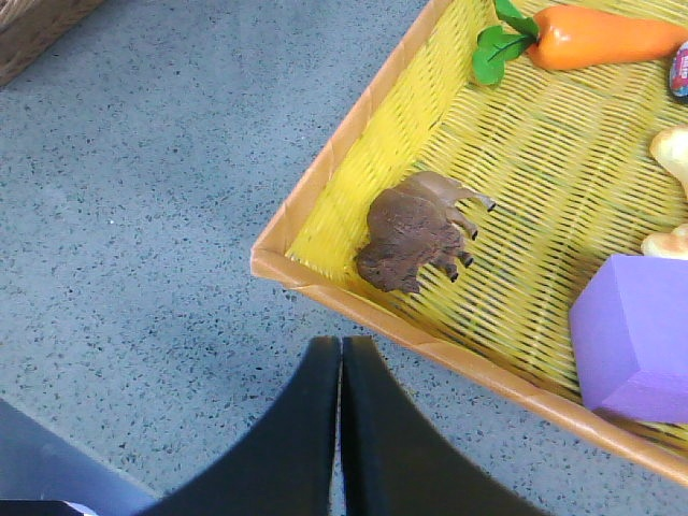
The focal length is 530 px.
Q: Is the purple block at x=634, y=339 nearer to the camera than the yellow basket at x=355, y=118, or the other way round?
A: the purple block
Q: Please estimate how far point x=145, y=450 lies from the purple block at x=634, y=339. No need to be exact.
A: 23 centimeters
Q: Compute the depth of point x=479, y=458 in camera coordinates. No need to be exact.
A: 27 centimeters
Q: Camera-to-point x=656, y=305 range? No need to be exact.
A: 24 centimeters
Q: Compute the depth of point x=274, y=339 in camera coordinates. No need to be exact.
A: 29 centimeters
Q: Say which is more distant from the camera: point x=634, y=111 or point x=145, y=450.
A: point x=634, y=111
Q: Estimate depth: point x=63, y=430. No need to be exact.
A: 26 centimeters
